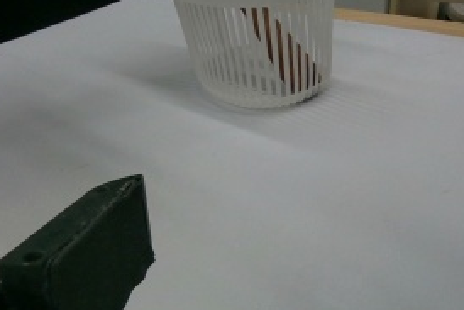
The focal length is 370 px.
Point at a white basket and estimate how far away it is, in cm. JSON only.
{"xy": [258, 26], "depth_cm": 25.0}
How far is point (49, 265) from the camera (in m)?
0.06
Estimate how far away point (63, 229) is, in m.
0.07
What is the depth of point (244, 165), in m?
0.25
